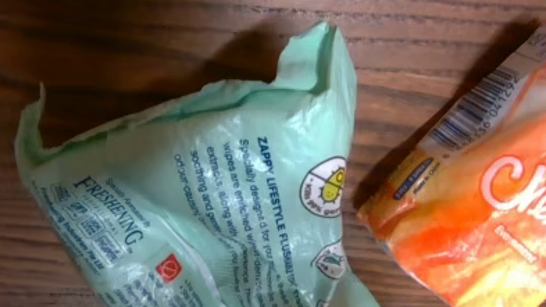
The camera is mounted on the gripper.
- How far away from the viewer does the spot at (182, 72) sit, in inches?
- 4.5 inches from the camera.
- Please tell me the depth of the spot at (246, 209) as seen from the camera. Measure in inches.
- That's 3.6 inches.
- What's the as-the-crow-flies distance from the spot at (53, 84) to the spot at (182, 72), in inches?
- I get 1.2 inches.
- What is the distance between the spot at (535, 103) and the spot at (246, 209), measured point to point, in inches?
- Around 2.8 inches.
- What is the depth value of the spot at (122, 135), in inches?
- The camera is 3.3 inches from the spot at (122, 135).
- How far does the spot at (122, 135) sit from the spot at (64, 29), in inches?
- Somewhere around 1.6 inches.
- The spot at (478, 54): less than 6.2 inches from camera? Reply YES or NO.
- YES
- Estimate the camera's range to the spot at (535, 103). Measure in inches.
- Looks like 4.2 inches.
